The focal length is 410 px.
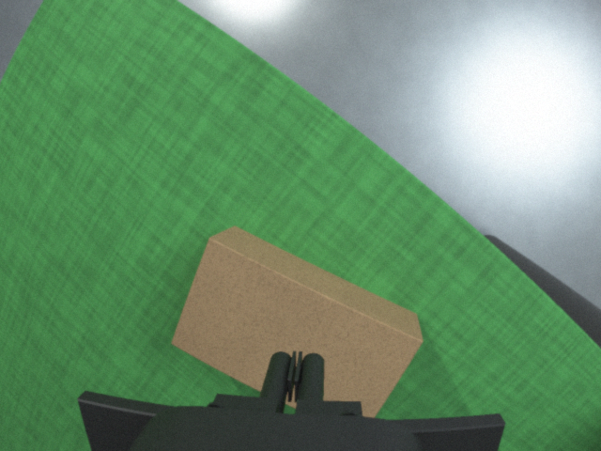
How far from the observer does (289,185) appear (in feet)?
0.951

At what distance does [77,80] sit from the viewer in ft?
1.015

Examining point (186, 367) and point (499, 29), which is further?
point (499, 29)

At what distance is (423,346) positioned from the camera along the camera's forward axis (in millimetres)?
290

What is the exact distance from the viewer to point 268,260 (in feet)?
0.859

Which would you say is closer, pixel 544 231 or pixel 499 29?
pixel 499 29

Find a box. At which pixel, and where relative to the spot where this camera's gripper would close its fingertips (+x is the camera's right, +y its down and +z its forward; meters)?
(289, 313), offset (-0.006, 0.001, 0.097)

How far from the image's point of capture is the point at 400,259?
0.284 meters

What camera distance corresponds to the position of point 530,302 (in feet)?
0.886

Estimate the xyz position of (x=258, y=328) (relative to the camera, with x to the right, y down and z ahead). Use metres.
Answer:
(-0.027, 0.066, 0.257)

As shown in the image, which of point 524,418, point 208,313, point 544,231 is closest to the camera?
point 208,313

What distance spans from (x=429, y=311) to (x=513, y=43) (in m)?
0.869

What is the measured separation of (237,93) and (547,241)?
3.015 feet

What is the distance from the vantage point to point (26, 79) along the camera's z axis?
32.0cm

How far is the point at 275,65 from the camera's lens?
96.2 cm

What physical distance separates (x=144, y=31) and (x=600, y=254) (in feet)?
3.648

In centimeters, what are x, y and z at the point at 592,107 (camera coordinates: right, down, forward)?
(73.6, -30.1, 82.8)

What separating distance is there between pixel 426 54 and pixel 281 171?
0.774 m
